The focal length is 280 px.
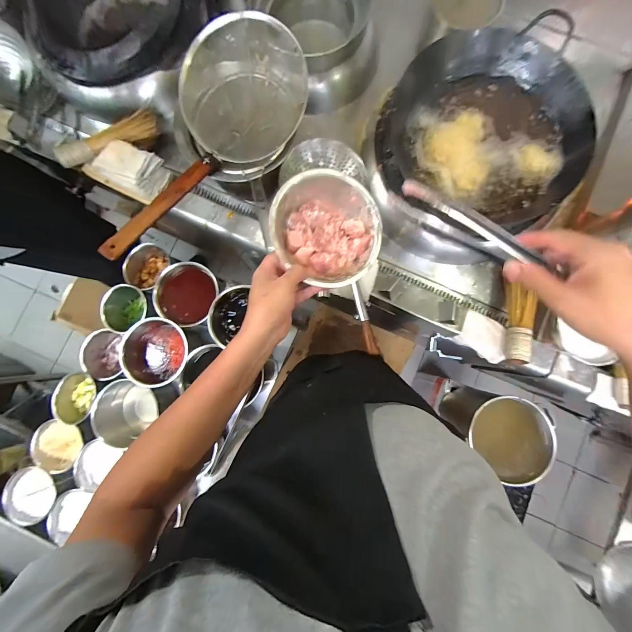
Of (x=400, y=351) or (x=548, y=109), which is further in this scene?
(x=400, y=351)

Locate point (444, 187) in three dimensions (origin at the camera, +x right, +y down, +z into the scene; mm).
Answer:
(288, -288, 624)

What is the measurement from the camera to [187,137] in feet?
2.162

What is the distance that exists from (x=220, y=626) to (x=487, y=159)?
0.838 meters

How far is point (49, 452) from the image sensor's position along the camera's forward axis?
26.32 inches

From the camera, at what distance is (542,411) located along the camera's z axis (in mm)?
847

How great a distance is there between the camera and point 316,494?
198 millimetres

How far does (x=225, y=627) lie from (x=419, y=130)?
2.677ft

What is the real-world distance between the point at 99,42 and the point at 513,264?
132.9 centimetres

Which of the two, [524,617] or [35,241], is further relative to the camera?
[35,241]

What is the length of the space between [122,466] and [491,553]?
1.157ft

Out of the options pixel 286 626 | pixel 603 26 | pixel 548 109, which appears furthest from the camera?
pixel 603 26

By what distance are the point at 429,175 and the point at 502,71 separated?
0.294m

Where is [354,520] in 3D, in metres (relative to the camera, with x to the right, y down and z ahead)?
(0.025, 0.130, 0.177)

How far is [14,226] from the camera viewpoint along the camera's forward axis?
29.37 inches

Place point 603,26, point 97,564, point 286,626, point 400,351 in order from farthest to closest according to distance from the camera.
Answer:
point 400,351 → point 603,26 → point 97,564 → point 286,626

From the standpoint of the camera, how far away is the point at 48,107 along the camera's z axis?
798 millimetres

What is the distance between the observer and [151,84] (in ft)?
2.794

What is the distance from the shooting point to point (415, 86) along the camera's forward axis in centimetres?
60.0

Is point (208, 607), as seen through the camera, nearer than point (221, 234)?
Yes

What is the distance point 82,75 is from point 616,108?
4.769 ft

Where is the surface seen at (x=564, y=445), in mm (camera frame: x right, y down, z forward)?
(1230, 643, 1382)

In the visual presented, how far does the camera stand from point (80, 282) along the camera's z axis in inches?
56.91
